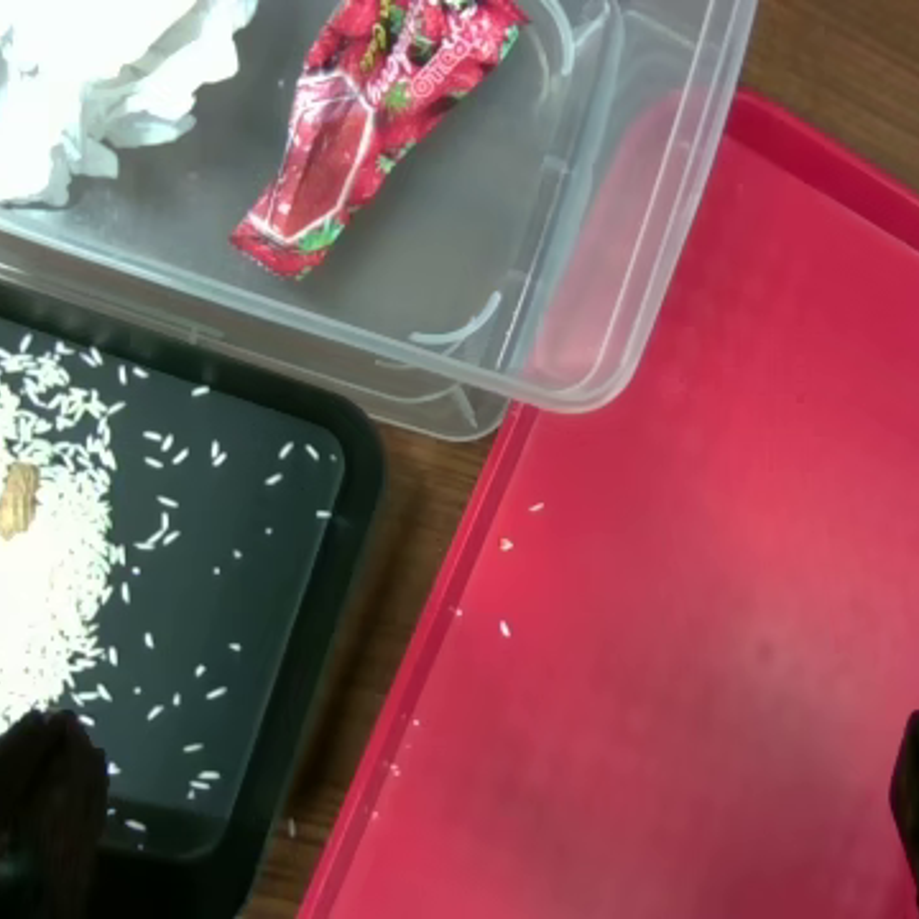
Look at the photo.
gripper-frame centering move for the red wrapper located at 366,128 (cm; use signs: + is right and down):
-4.6, -5.0
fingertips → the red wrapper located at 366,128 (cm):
24.5
